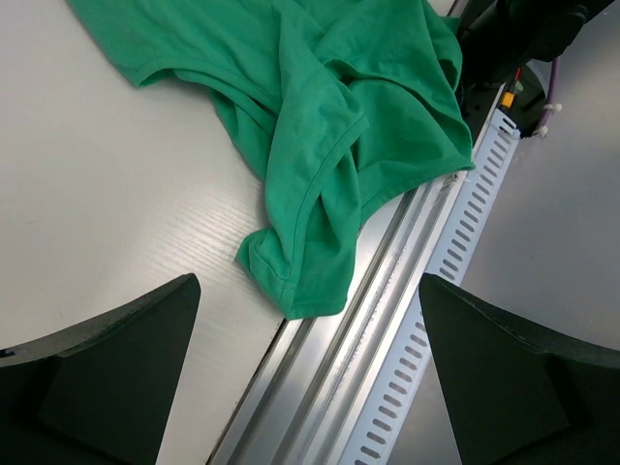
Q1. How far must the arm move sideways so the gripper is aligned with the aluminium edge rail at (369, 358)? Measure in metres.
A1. Right: 0.049 metres.

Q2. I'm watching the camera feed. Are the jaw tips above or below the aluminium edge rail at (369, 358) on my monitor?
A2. Above.

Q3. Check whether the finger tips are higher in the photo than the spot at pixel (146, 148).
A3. No.

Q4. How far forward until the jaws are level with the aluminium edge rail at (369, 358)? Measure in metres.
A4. Approx. 0.040 metres.

